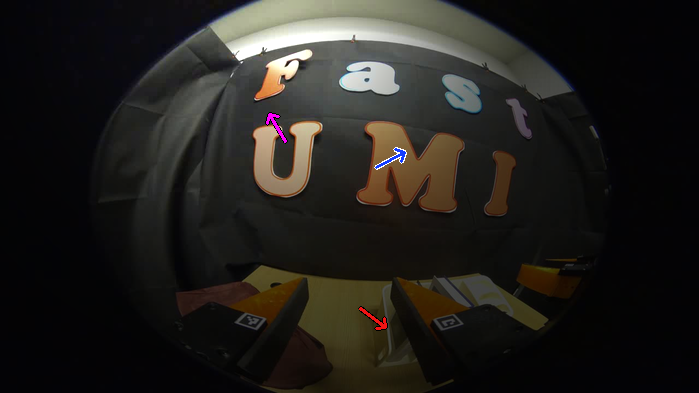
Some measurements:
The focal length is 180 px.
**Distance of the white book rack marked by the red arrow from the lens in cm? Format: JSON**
{"result_cm": 26.8}

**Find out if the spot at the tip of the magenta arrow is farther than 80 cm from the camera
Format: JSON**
{"result": false}

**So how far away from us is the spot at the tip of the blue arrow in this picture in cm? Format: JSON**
{"result_cm": 55.5}

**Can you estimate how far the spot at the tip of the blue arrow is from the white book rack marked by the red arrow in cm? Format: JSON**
{"result_cm": 58.0}

